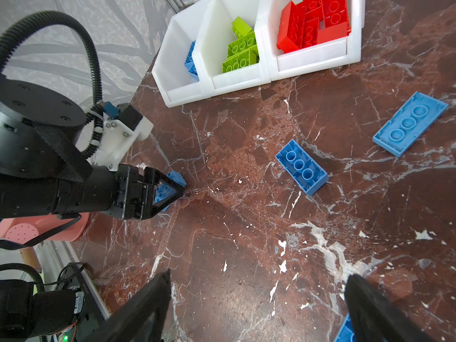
The gripper is lined up with the lime green brick near (244, 59) once it moves 1.4 cm left and 9.9 cm up.
The gripper is lined up with the blue lego near (420, 111) once it moves 17.8 cm right and 5.0 cm up.
Laterally, the blue brick near (164, 191) lies away from the gripper tips by 15.1 cm left.
The remaining forward travel before the fingers are even with the blue lego near (420, 111) is 14.5 cm.
